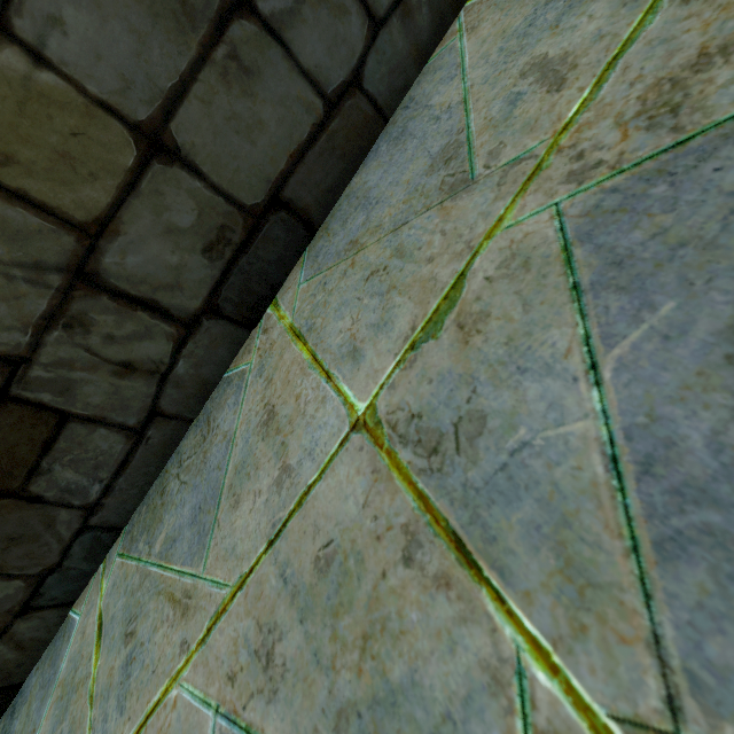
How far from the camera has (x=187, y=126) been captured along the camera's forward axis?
1004 millimetres

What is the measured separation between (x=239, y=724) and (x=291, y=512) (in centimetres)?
37

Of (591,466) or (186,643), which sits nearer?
(591,466)

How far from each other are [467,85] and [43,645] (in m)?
2.49

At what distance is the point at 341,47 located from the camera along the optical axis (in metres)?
1.10

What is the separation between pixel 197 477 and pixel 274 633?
614mm

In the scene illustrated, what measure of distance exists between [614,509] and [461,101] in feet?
3.49

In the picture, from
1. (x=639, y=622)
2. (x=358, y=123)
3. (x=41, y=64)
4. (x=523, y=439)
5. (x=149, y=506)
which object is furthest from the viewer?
(x=149, y=506)

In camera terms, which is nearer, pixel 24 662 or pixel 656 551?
pixel 656 551

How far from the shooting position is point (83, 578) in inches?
56.3

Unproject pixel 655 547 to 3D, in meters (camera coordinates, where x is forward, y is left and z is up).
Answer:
(0.40, -0.31, -0.20)

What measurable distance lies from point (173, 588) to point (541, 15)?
1.78m

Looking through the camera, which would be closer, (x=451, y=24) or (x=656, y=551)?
(x=656, y=551)

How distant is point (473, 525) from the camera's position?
0.54m

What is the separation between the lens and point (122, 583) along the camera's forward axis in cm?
125

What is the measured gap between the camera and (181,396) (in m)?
1.31

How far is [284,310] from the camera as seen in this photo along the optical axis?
48.4 inches

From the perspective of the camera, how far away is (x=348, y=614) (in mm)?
622

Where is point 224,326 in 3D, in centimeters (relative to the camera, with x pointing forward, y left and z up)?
(129, 50, 14)

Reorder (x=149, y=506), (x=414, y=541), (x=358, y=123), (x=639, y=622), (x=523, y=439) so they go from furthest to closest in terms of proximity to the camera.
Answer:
1. (x=149, y=506)
2. (x=358, y=123)
3. (x=414, y=541)
4. (x=523, y=439)
5. (x=639, y=622)

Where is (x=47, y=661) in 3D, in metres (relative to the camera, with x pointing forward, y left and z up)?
(1.42, 1.23, -1.14)

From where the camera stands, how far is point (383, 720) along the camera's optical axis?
518 millimetres

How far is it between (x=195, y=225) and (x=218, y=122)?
0.29 m
